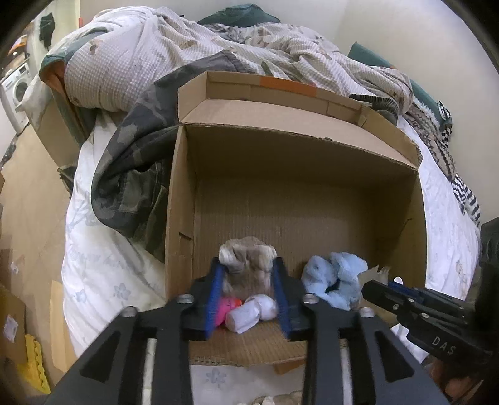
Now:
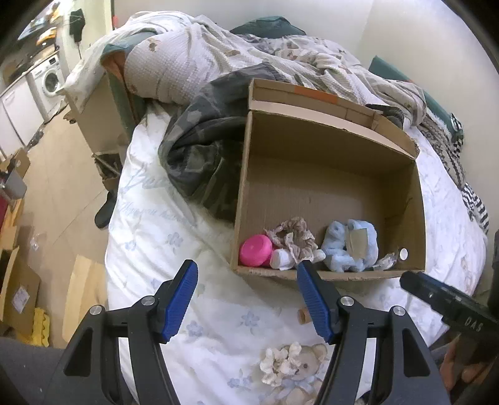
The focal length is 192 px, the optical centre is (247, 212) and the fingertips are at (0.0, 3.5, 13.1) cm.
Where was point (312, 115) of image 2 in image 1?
[280, 118]
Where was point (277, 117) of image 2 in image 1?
[221, 129]
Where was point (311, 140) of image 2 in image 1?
[276, 154]
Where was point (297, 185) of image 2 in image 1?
[263, 212]
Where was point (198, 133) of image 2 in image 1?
[134, 154]
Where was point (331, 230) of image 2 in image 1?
[309, 269]
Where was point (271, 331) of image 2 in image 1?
[241, 385]
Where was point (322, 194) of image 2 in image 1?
[297, 220]
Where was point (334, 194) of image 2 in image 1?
[313, 218]
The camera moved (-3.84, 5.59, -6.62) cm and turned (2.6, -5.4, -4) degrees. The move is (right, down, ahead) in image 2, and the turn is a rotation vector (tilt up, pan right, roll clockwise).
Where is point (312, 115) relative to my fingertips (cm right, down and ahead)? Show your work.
Same point in image 1: (280, 118)
Lens distortion: too large to triangulate
Depth: about 25.2 cm
Right of the camera: about 9.9 cm
Down from the camera: about -14.6 cm
From the fingertips = (right, down, depth) - fingertips = (9.9, -14.6, 25.2) - (0.0, 3.5, 13.1) = (9.9, -18.1, 12.1) cm
Would closing now pinch that exact spot? no
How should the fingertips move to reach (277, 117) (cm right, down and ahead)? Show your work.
Same point in image 1: (221, 129)
Lens distortion: too large to triangulate
Depth: about 21.1 cm
Right of the camera: about 3.6 cm
Down from the camera: about -11.5 cm
From the fingertips = (right, down, depth) - fingertips = (3.6, -11.5, 21.1) - (0.0, 3.5, 13.1) = (3.6, -15.0, 8.0) cm
Would closing now pinch that exact spot? no
